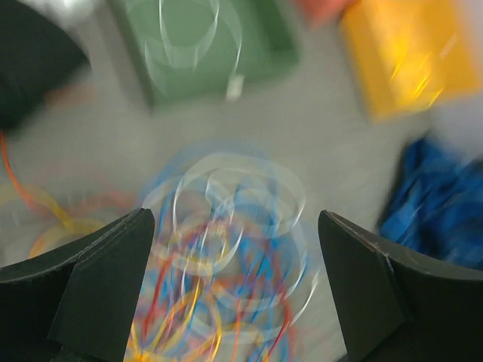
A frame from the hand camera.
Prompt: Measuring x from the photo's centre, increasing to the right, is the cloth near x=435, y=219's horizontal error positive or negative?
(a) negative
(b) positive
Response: b

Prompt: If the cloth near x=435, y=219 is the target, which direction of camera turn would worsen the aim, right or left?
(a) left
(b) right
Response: a

